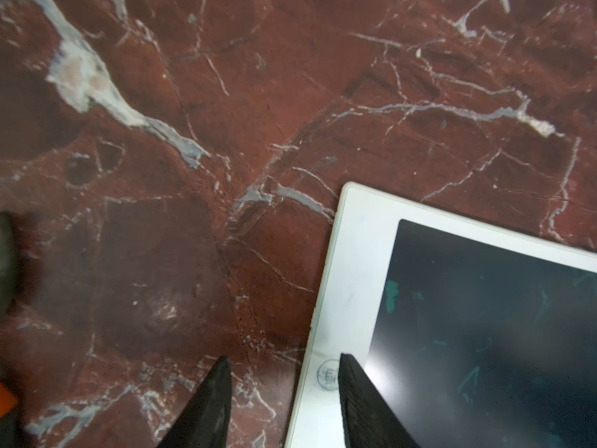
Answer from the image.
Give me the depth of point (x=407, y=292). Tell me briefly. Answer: Point (x=407, y=292) sits 0.116 meters from the camera.
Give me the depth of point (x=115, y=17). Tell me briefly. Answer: Point (x=115, y=17) sits 0.093 meters from the camera.
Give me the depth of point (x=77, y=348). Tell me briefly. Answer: Point (x=77, y=348) sits 0.099 meters from the camera.
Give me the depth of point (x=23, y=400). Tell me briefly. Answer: Point (x=23, y=400) sits 0.098 meters from the camera.
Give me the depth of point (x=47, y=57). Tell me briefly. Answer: Point (x=47, y=57) sits 0.091 meters from the camera.
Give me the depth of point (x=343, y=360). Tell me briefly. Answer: Point (x=343, y=360) sits 0.091 meters from the camera.
